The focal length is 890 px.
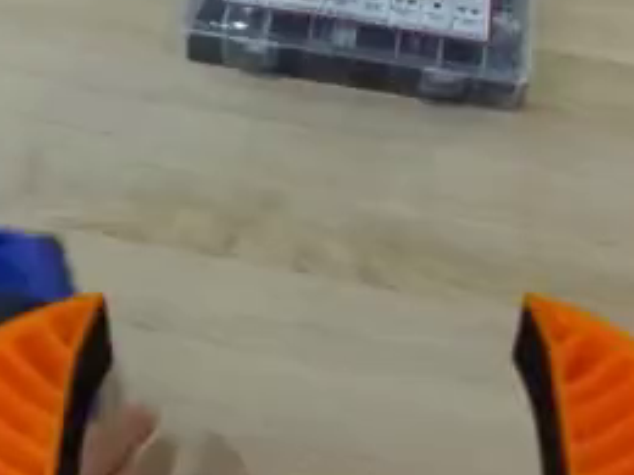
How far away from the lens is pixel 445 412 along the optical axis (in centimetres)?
44.4

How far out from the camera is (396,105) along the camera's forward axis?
0.484 meters

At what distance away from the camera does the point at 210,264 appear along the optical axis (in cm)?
44.9

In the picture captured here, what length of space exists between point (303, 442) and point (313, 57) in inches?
7.70

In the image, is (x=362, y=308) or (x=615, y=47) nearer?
(x=362, y=308)

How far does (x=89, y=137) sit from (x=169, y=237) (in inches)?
2.67

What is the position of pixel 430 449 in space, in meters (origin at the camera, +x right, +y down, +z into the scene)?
(0.056, 0.105, 0.438)

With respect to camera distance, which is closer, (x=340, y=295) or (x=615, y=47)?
(x=340, y=295)

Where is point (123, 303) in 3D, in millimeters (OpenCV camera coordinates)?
(-96, 33, 439)

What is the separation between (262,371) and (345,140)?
13.0cm

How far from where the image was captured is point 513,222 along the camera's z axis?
18.64 inches

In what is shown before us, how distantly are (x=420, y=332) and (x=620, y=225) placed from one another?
12.4 cm

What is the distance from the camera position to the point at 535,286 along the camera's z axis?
0.465 metres

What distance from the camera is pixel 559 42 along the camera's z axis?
0.504m

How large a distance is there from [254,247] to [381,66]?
115mm

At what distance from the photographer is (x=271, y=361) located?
44.0 cm

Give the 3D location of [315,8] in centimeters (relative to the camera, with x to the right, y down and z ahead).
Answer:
(-0.1, -11.8, 46.4)

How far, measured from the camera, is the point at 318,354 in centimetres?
44.4

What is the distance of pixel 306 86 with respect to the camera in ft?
1.576

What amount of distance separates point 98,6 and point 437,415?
0.916 feet
